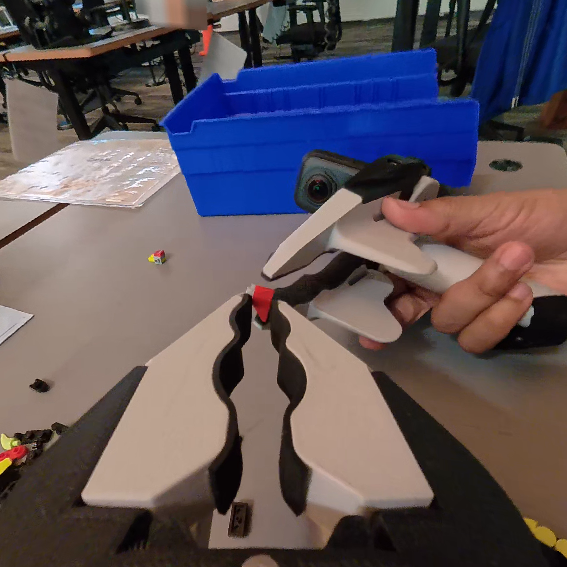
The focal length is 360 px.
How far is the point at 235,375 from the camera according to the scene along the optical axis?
9.7 centimetres

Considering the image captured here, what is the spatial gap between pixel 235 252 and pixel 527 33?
1.67m

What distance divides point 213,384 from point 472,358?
0.21m

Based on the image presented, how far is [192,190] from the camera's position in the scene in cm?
40.8

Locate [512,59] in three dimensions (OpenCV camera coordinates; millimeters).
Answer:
(844, -806, 1513)

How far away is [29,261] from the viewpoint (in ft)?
1.27

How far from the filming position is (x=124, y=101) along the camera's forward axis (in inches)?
161.87

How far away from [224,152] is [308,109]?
20.8cm

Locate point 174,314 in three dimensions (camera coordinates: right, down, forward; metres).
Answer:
(-0.093, 0.029, 0.299)

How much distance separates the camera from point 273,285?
317 mm

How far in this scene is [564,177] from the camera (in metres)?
0.43

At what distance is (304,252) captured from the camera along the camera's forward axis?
0.16 metres

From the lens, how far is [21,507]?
0.06m

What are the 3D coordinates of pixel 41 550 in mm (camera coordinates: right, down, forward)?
(-38, 42, 49)

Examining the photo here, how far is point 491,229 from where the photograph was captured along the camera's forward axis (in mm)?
203
